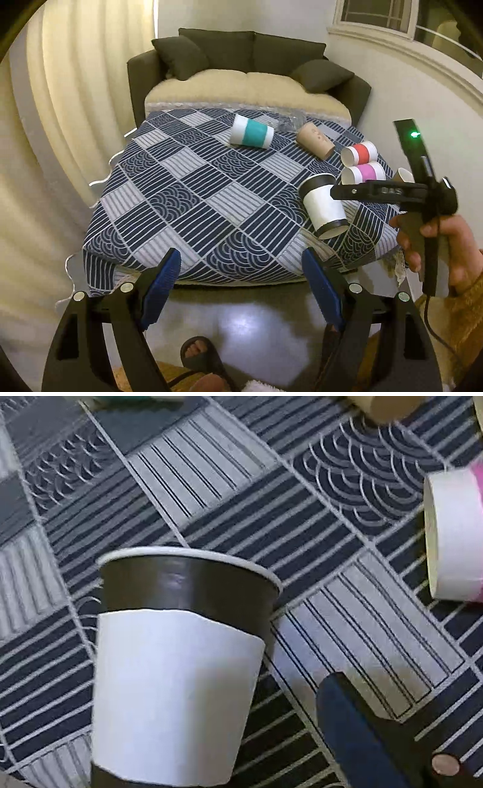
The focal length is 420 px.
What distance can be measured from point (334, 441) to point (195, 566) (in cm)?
14.5

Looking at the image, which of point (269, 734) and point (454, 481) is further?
point (269, 734)

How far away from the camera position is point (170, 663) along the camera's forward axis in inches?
5.32

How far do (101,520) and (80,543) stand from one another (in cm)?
2.0

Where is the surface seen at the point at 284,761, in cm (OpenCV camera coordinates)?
(2.2, 7.3, 16.9)

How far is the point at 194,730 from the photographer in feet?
0.441

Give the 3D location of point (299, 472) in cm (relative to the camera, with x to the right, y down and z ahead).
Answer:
(3.5, -6.8, 23.1)

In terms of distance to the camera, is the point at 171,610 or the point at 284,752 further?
the point at 284,752

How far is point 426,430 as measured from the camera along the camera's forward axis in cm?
22.3

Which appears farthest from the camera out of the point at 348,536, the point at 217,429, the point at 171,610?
the point at 217,429

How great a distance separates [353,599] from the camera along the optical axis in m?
0.194

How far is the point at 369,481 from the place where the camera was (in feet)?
0.715

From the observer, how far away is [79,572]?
23.5 centimetres

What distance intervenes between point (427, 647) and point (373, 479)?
9.7 cm

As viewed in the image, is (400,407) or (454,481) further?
(400,407)

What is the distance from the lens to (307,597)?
0.200 m

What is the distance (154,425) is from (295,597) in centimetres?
16.5

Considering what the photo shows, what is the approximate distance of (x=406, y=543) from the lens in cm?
19.9

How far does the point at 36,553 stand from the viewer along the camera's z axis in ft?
0.819

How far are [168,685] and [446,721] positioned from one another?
12.1 centimetres

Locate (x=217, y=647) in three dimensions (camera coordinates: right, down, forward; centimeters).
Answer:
(-0.8, 1.9, 14.1)

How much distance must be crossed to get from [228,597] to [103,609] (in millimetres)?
49

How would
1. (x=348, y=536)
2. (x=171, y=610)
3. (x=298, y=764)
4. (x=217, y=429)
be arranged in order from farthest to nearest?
(x=217, y=429), (x=348, y=536), (x=298, y=764), (x=171, y=610)
